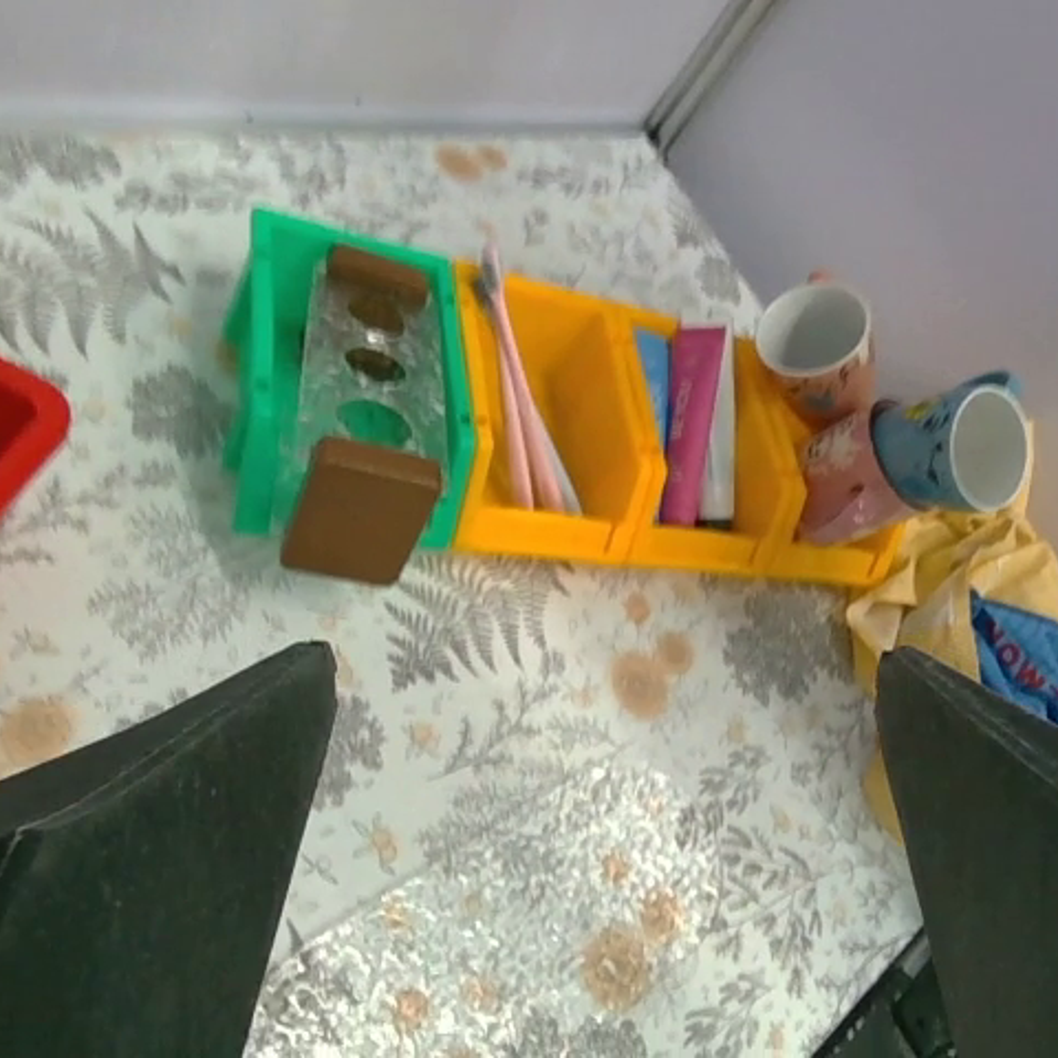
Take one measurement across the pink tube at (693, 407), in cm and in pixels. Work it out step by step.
Real span ≈ 14.0 cm
Edges: (686, 522), (699, 327)
Apparent span = √((699 - 686)² + (522 - 327)²) = 195 px
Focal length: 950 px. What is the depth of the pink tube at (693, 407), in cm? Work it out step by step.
Distance from the camera = focal length × real span / apparent span = 950 × 14.0 / 195 = 68.2 cm
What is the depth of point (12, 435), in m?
0.422
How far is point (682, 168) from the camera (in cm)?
99.6
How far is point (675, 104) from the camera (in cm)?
96.4
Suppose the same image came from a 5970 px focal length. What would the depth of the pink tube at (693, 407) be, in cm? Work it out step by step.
Distance from the camera = focal length × real span / apparent span = 5970 × 14.0 / 195 = 428.6 cm
